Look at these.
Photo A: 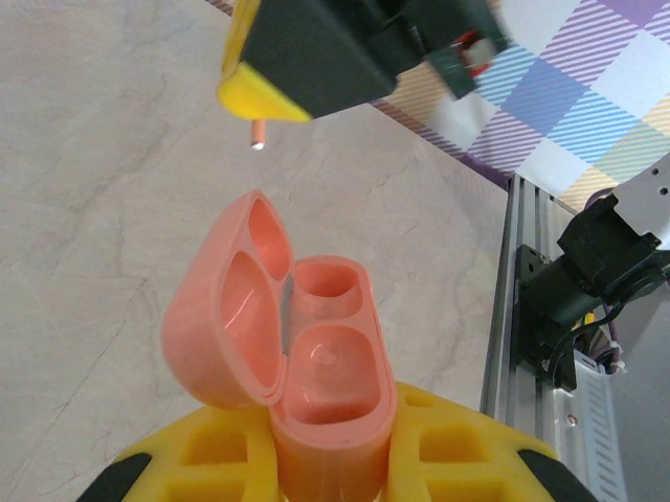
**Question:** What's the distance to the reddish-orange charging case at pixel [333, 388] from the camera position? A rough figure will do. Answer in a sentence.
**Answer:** The range from the camera to the reddish-orange charging case at pixel [333, 388] is 3 in.

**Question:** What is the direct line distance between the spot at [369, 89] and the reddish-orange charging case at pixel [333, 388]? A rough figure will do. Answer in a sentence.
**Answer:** Measured in 3D, the distance from the spot at [369, 89] to the reddish-orange charging case at pixel [333, 388] is 4 in.

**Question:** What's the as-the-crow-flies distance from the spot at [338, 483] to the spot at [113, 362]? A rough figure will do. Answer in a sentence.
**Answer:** In the real scene, the spot at [338, 483] and the spot at [113, 362] are separated by 9 in, point to point.

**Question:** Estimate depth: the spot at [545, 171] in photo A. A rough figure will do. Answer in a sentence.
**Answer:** The estimated depth of the spot at [545, 171] in photo A from the camera is 27 in.

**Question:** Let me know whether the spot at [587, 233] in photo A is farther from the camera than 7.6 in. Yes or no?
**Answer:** Yes

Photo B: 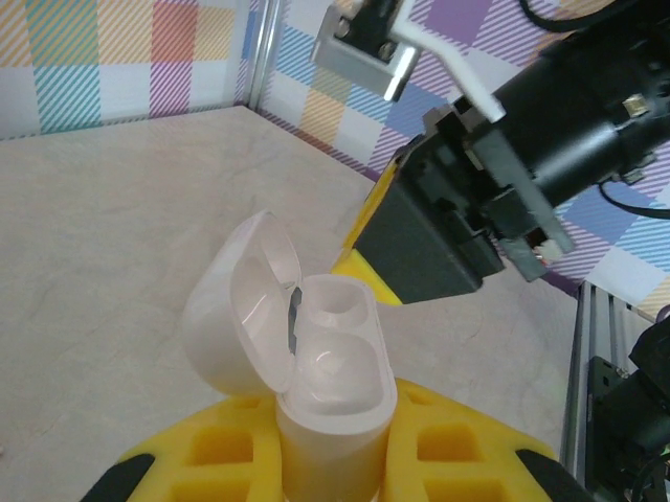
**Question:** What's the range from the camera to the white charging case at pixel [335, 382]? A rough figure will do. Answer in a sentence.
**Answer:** The distance from the camera to the white charging case at pixel [335, 382] comes out to 3 in.

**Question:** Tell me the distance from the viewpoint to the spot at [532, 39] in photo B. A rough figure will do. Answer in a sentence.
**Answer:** The estimated depth of the spot at [532, 39] in photo B from the camera is 24 in.

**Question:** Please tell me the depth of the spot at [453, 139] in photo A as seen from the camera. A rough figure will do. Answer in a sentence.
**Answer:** The z-distance from the camera to the spot at [453, 139] in photo A is 28 in.

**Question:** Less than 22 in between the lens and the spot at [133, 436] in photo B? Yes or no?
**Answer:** Yes

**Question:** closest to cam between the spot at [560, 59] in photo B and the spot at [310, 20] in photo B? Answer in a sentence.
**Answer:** Weighing the spot at [560, 59] in photo B against the spot at [310, 20] in photo B for camera distance, the nearer is the spot at [560, 59] in photo B.

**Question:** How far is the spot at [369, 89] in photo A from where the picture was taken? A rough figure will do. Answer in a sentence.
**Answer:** The distance between the lens and the spot at [369, 89] in photo A is 6 in.

